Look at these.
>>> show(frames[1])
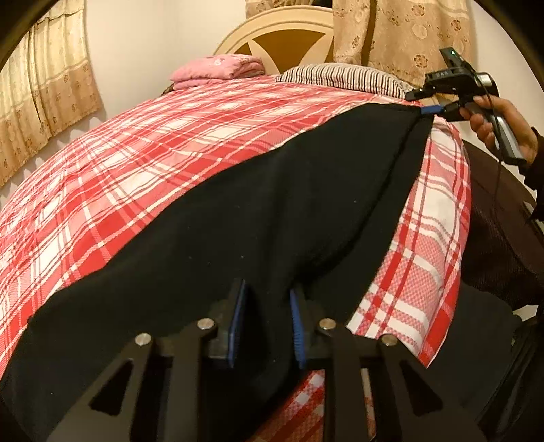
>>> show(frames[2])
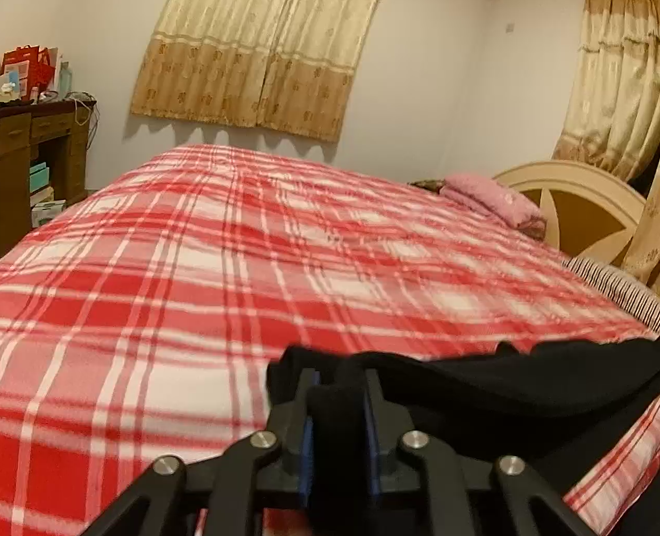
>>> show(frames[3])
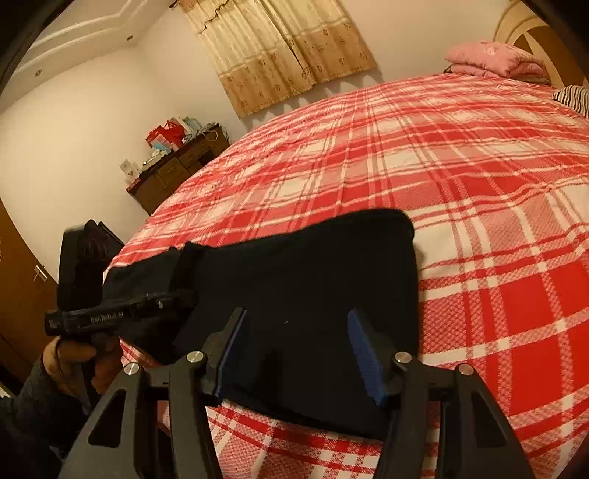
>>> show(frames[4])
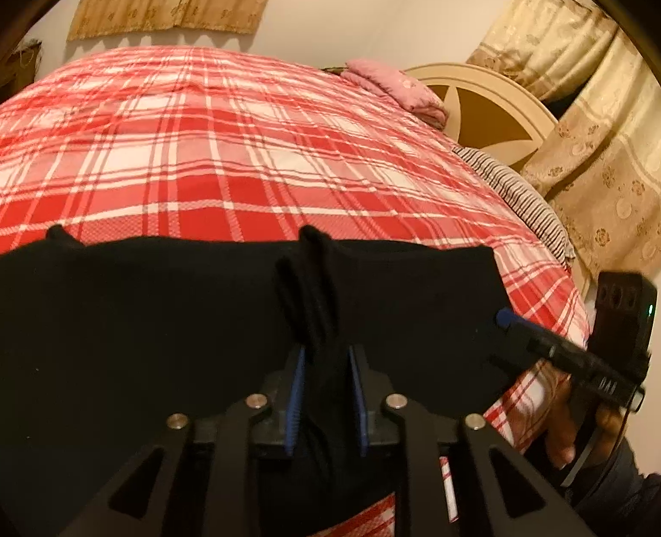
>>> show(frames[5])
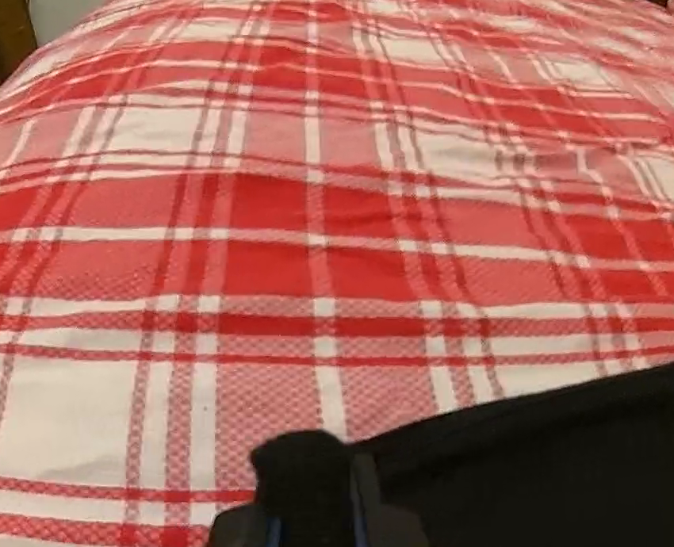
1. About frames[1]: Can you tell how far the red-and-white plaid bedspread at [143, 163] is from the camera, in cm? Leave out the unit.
27.8
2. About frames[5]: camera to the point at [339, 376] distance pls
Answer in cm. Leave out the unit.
14.8
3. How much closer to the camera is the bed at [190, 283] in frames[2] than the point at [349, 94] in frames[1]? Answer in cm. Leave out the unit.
30.3
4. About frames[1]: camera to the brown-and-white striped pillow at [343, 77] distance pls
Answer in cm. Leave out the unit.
68.3
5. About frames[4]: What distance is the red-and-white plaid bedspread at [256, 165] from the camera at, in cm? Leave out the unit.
22.4
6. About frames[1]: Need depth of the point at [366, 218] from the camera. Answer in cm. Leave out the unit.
16.2
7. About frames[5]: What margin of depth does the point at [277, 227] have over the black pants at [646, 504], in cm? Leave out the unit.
8.0
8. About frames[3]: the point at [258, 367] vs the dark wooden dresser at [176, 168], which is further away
dark wooden dresser at [176, 168]
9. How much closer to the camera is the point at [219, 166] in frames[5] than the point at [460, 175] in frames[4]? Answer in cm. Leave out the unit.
41.8
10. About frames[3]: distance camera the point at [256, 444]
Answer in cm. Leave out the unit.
10.6
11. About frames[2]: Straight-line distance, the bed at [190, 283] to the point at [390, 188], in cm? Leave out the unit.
123.7
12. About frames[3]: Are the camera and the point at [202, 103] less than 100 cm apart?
Nope
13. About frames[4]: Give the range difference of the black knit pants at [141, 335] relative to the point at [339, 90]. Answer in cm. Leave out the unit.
-68.5
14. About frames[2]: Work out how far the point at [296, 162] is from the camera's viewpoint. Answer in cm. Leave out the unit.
127.8
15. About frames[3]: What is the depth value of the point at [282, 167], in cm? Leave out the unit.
41.8
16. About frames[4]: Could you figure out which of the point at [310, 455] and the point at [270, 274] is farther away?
point at [270, 274]
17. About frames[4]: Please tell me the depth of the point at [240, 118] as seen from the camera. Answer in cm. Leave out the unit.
28.4
